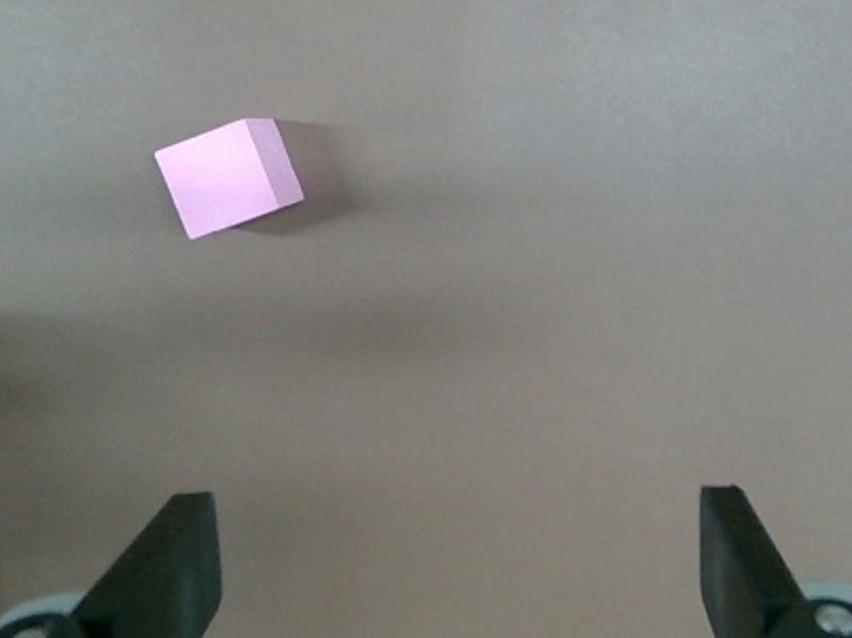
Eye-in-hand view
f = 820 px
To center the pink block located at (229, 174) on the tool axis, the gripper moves 16.2 centimeters left and 3.6 centimeters up.
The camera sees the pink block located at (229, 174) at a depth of 50.3 centimeters.
